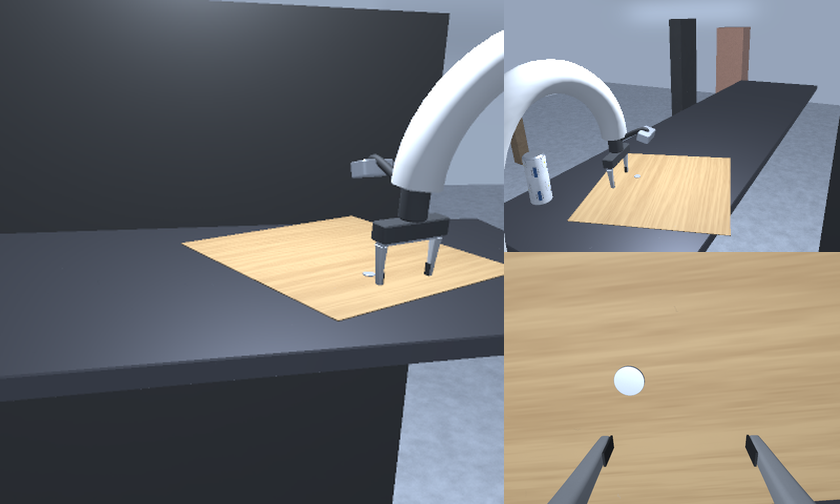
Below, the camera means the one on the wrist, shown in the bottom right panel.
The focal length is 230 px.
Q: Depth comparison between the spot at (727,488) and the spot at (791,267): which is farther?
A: spot at (727,488)
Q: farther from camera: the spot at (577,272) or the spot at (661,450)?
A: spot at (661,450)
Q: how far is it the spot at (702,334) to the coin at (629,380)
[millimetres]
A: 52
